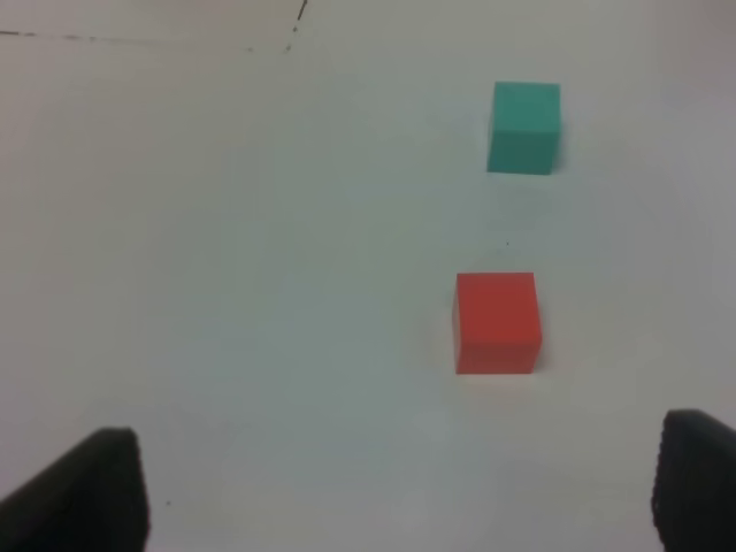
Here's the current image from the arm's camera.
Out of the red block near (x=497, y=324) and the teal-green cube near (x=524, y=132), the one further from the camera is the teal-green cube.
